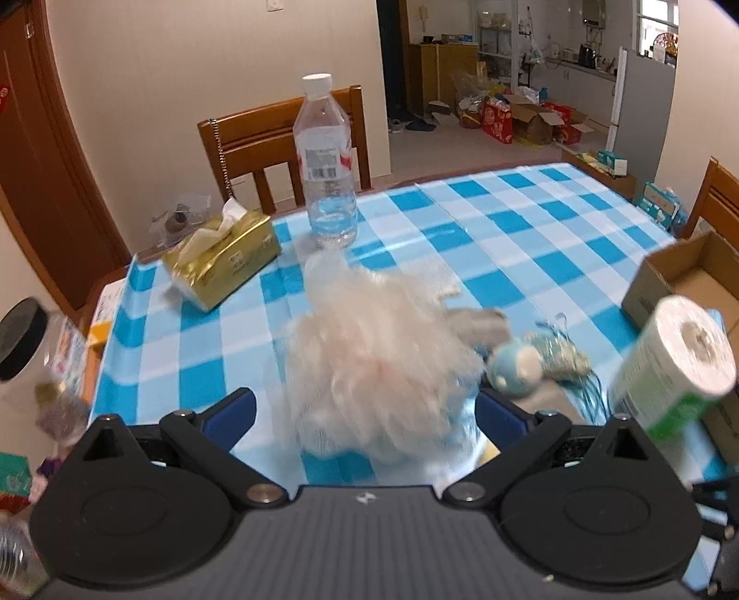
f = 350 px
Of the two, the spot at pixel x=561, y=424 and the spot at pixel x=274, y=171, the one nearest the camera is the spot at pixel x=561, y=424.
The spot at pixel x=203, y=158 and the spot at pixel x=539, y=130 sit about 2.82 m from each other.
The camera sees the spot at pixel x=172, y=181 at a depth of 1.65 m.
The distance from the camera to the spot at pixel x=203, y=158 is 1.64 m.
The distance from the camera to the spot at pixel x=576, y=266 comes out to 0.39 m.
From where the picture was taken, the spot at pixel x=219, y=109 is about 1.49 m away.
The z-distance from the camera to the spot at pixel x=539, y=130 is 2.59 m.
